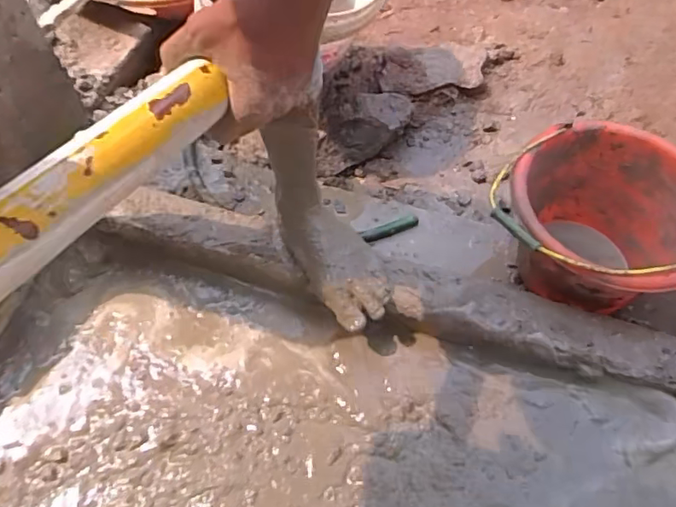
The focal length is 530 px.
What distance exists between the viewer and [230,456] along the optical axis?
0.647m

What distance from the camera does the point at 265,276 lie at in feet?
2.368

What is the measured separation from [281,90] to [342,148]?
621mm

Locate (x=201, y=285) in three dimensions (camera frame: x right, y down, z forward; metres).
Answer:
(-0.184, 0.043, 0.758)

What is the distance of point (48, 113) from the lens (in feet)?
2.761

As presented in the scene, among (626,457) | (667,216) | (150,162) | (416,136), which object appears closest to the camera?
(150,162)

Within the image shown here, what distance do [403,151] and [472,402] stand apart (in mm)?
522

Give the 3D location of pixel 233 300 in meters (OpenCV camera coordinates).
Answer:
(-0.139, 0.063, 0.745)

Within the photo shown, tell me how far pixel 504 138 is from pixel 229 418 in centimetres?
69.6

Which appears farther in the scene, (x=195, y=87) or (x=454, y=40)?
(x=454, y=40)

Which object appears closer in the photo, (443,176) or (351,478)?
(351,478)

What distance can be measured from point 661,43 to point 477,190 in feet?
1.743

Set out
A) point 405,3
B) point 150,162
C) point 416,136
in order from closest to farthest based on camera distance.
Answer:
point 150,162
point 416,136
point 405,3

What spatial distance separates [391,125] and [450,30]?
12.50 inches

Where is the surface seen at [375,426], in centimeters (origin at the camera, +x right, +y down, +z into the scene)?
(4.7, 20.8, 65.5)

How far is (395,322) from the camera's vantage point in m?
0.699

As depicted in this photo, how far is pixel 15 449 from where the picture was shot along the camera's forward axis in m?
0.662

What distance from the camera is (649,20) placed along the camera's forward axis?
1.053 meters

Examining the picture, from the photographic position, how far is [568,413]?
2.094ft

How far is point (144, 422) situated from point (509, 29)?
0.992 metres

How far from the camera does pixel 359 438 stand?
0.651 meters

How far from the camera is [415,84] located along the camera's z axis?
3.404 ft
